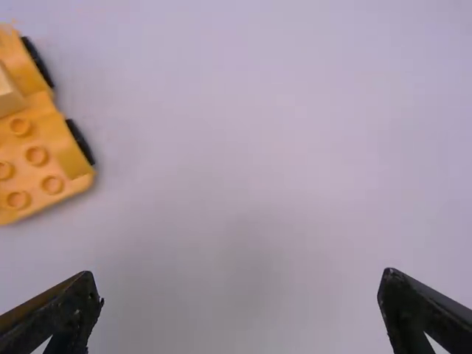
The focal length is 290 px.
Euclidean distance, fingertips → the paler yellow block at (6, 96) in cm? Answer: The gap is 12.8 cm.
